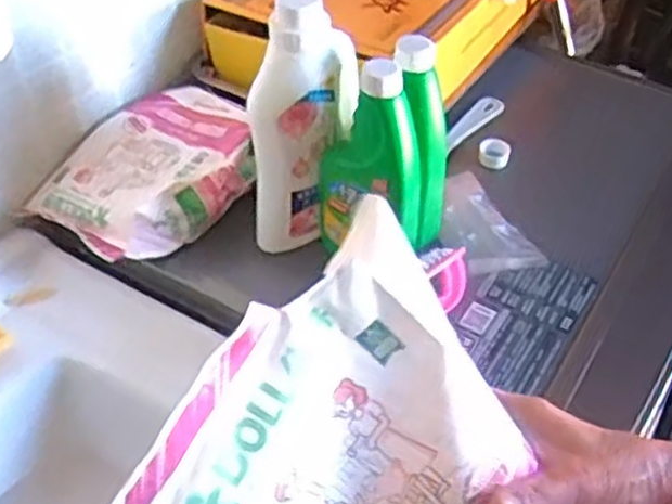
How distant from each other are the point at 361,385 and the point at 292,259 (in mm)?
430

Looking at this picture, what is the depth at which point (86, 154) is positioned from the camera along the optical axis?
841 mm

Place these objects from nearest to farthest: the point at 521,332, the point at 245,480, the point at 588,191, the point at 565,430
the point at 245,480, the point at 565,430, the point at 521,332, the point at 588,191

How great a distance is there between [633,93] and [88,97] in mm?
664

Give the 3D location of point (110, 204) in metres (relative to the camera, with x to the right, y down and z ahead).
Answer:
(-0.202, -0.045, 0.782)

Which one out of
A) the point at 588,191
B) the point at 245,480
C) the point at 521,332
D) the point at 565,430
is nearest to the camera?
the point at 245,480

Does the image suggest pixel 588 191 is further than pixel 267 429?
Yes

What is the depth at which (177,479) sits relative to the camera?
1.098 ft

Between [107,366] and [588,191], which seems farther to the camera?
[588,191]

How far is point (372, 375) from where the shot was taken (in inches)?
15.17

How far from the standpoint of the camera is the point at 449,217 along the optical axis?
82.0 centimetres

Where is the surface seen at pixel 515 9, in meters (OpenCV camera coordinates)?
(0.237, -0.322, 1.053)

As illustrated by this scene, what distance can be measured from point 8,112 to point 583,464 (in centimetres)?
61.1

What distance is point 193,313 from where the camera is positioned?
2.595 feet

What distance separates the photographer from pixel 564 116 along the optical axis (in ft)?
3.631

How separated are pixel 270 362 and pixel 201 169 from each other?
46.5 cm

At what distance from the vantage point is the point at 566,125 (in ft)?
3.664

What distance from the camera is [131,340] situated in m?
0.805

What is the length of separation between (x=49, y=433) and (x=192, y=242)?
208mm

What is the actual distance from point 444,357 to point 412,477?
2.30 inches

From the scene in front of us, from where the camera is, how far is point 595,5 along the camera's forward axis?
4.926ft

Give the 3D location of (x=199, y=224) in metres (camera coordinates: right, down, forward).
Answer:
(-0.124, -0.026, 0.794)
